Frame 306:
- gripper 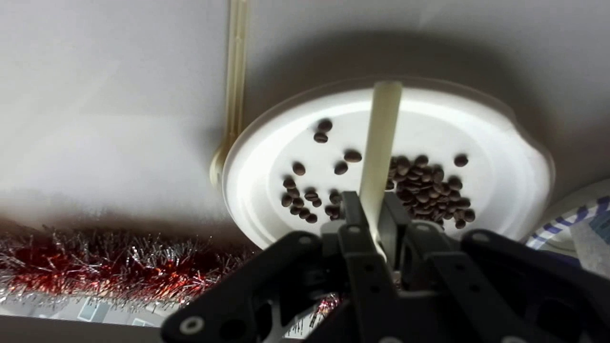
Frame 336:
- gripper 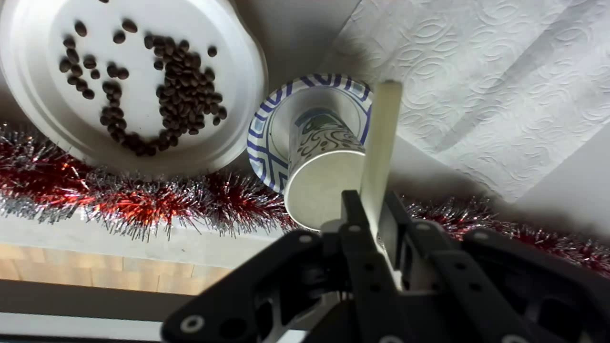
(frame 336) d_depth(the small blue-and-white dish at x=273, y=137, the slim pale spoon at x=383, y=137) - 23 cm.
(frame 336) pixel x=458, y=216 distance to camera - 47 cm.
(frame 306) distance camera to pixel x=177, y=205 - 30 cm.
